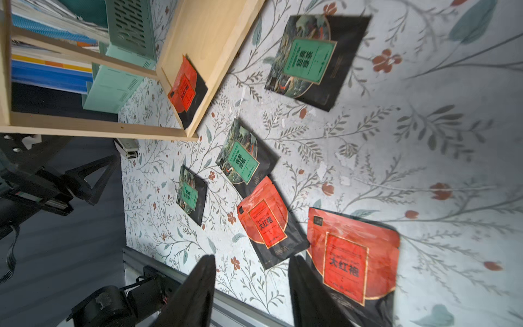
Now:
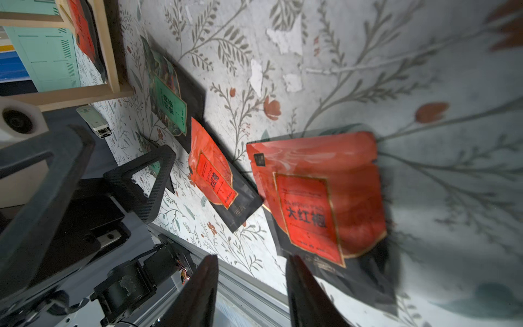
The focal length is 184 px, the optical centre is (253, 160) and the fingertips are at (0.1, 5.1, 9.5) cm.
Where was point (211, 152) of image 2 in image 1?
[273, 202]
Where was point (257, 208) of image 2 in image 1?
[301, 251]
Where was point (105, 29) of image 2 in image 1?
[208, 102]
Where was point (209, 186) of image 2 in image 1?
[257, 226]
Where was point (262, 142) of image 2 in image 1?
[324, 211]
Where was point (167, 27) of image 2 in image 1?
[261, 120]
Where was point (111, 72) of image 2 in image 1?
[194, 125]
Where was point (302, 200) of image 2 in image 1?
[345, 256]
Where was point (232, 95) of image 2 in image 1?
[300, 173]
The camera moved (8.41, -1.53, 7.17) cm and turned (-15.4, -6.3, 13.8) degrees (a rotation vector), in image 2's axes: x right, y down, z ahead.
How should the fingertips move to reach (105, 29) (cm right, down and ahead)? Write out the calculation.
Match in image 1: (208, 102)
Lens distortion: small
Without the rotation = (208, 102) rotated by (15.4, 6.3, -13.8) degrees = (205, 56)
Parallax in x = 205 - 105 = 100 px
Pixels from centre = 205 - 253 = -48 px
Depth = (focal length * move right - pixels from centre * move ahead) / parallax = (184 * 8.41 - (-48) * 7.17) / 100 = (1547.44 - (-344.16)) / 100 = 1891.6 / 100 = 18.9 cm
Right of the camera ≈ -15.3 cm
Down from the camera ≈ -12.6 cm
From the fingertips = (right, down, depth) - fingertips = (-15.3, -12.6, 18.9) - (0.1, 5.1, 9.5) = (-15.4, -17.7, 9.4) cm
Would closing now pinch that exact spot? no
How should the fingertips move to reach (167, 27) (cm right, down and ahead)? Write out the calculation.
Match in image 1: (261, 120)
Lens distortion: small
Without the rotation = (261, 120) rotated by (15.4, 6.3, -13.8) degrees = (266, 60)
Parallax in x = 266 - 167 = 99 px
Pixels from centre = 266 - 253 = 13 px
Depth = (focal length * move right - pixels from centre * move ahead) / parallax = (184 * 8.41 - 13 * 7.17) / 99 = (1547.44 - 93.21) / 99 = 1454.23 / 99 = 14.7 cm
Right of the camera ≈ -6.9 cm
Down from the camera ≈ -9.9 cm
From the fingertips = (right, down, depth) - fingertips = (-6.9, -9.9, 14.7) - (0.1, 5.1, 9.5) = (-7.0, -15.0, 5.2) cm
Would closing now pinch that exact spot? no
